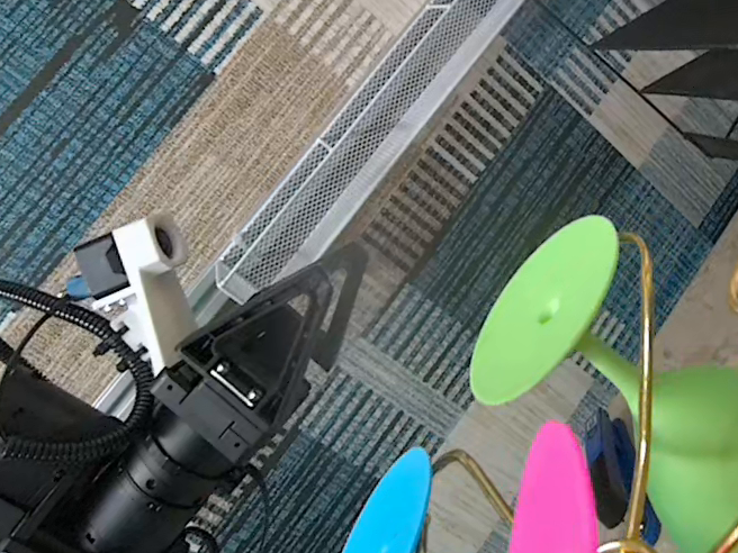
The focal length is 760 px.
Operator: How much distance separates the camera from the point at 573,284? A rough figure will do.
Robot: 26 cm.
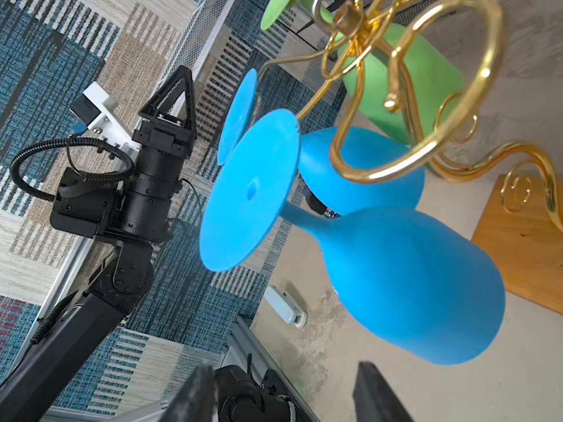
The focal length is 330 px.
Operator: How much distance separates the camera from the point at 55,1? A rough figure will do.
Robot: 61 cm.
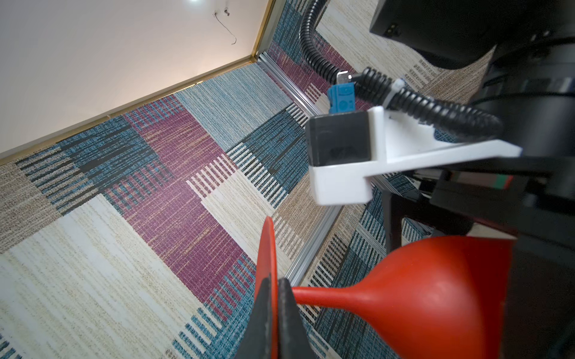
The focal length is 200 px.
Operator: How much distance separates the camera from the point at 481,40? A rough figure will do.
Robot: 11 cm.
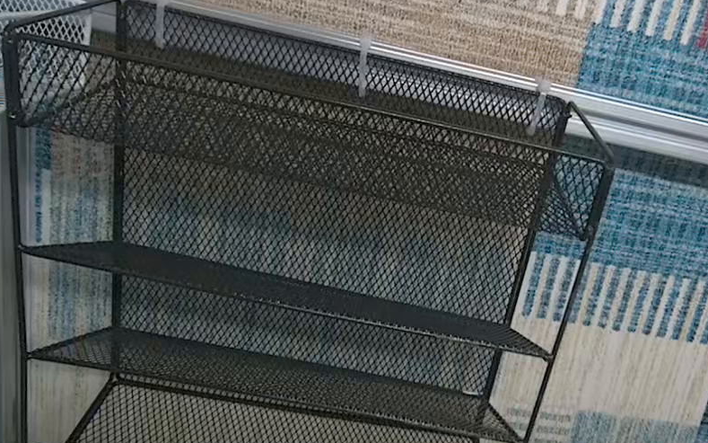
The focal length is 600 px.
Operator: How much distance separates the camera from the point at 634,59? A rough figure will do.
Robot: 45 cm.
